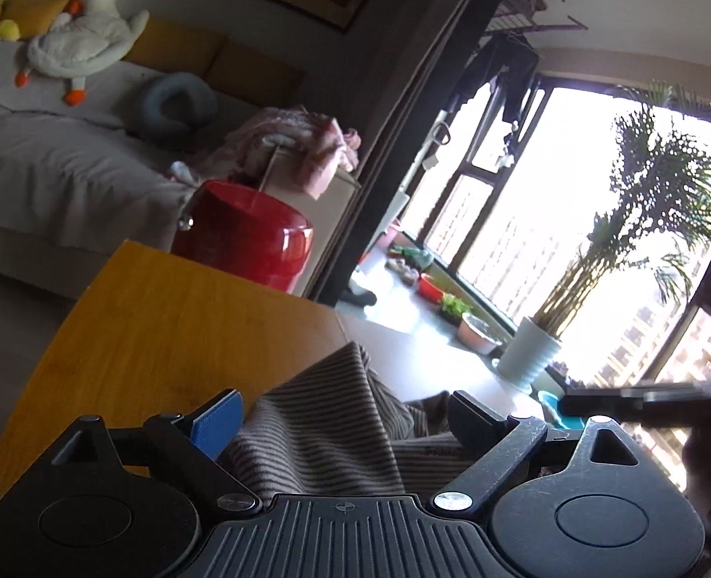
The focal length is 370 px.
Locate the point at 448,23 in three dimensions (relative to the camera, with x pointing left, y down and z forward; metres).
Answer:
(-0.311, -0.875, 0.951)

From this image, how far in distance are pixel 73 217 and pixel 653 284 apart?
258.1 centimetres

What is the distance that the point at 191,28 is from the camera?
1.164 m

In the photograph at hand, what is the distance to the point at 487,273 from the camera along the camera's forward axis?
295.1cm

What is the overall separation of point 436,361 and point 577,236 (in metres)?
2.339

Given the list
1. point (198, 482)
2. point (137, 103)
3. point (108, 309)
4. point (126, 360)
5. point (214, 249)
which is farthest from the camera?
point (137, 103)

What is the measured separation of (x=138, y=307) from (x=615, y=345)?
2282mm

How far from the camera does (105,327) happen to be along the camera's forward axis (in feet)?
0.755

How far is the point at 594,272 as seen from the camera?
5.789 feet

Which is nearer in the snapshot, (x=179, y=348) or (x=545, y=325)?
(x=179, y=348)

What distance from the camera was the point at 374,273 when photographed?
9.141ft

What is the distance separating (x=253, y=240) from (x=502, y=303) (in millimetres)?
2530

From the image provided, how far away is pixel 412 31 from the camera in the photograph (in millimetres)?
1021

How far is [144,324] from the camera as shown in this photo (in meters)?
0.259

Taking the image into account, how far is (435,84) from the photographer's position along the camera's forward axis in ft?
4.464

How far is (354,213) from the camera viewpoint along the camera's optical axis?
1194mm

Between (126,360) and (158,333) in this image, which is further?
(158,333)

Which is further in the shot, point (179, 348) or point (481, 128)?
point (481, 128)

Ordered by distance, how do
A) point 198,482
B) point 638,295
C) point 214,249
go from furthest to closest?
point 638,295
point 214,249
point 198,482

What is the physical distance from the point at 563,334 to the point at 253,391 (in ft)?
6.675

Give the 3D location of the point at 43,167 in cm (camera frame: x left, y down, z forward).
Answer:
(76.8, -31.7, 62.9)

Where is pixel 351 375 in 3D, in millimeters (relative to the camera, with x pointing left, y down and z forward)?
(3, 53, 220)

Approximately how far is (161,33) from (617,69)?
2932 mm
